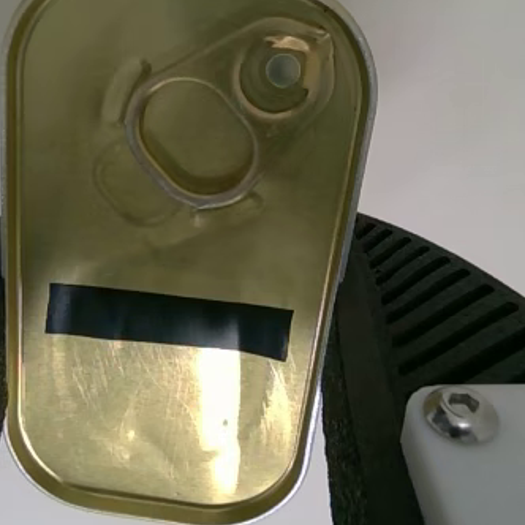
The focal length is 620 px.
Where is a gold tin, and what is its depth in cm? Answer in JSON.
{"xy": [188, 103], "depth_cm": 9.0}
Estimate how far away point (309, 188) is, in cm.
9.2
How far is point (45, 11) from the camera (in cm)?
8.8
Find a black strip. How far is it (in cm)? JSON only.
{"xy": [90, 312], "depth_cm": 9.6}
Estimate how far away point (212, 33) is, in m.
0.088
